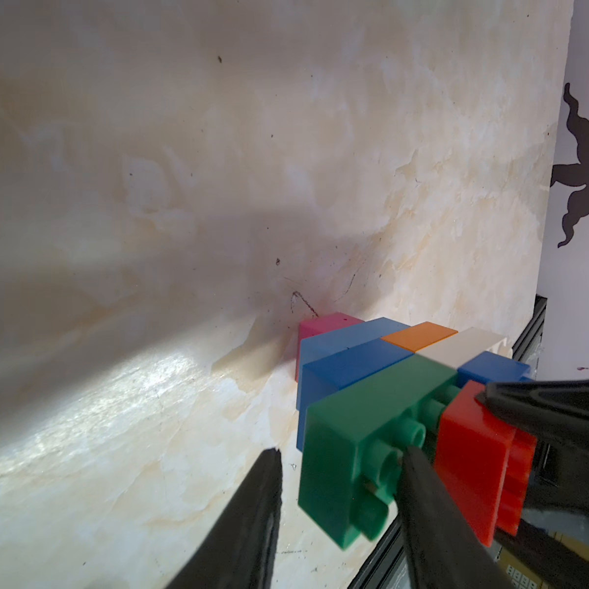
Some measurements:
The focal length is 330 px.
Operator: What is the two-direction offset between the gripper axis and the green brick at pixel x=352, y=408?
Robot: 0.5 centimeters to the right / 1.5 centimeters up
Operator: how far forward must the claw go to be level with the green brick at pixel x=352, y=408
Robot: 0.7 centimeters
